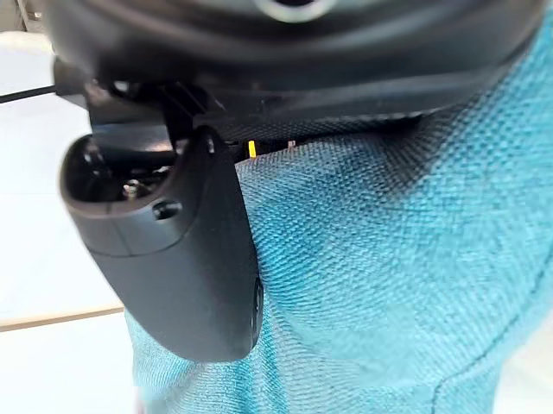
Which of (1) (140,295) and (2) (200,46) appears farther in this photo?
(1) (140,295)

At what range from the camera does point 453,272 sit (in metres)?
0.07

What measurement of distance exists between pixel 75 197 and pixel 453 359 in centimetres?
10.9

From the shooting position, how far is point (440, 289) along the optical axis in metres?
0.07

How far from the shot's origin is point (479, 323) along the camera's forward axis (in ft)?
0.24

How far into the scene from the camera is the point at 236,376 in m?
0.11

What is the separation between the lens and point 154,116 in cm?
5.1

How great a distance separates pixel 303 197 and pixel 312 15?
1.95 inches

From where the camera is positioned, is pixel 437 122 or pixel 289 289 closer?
pixel 437 122

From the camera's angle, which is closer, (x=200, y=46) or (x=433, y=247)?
(x=200, y=46)

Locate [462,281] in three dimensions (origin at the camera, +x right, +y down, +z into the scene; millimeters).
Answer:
(48, 19, 70)

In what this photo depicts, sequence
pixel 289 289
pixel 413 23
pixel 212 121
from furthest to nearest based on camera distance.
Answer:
pixel 289 289 → pixel 212 121 → pixel 413 23

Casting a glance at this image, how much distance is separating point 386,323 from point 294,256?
1.35 inches

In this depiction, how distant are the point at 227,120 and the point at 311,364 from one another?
9.0 cm

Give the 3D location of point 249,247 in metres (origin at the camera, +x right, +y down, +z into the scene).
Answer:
(-0.010, 0.011, 0.079)

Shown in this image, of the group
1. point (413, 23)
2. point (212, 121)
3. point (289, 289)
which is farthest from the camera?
point (289, 289)

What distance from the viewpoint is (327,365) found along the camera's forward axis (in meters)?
0.10

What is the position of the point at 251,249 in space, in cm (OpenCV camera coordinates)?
(-1.0, 1.2, 8.0)

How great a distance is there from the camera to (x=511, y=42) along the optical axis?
1.78 inches

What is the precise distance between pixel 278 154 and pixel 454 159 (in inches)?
1.92

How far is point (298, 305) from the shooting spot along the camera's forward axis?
0.282 ft

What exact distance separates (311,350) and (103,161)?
88mm

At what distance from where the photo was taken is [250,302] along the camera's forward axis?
0.08 meters
